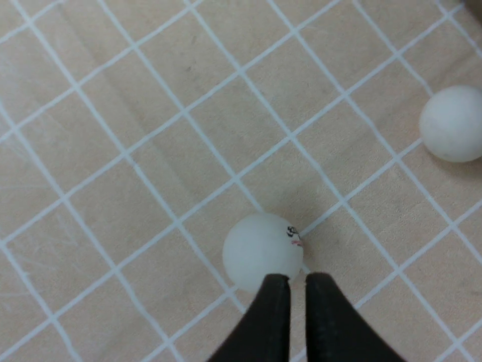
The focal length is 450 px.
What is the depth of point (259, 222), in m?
0.22
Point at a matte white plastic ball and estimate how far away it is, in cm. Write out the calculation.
Pixel: (460, 122)
Opposite edges: (460, 85), (460, 162)
Apparent size = 162 - 85 = 77 px
True size ≈ 3.9 cm
Distance from the camera = focal length · true size / apparent size = 450 · 3.9 / 77 = 22.8 cm
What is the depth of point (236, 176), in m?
0.25
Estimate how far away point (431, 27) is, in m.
0.27
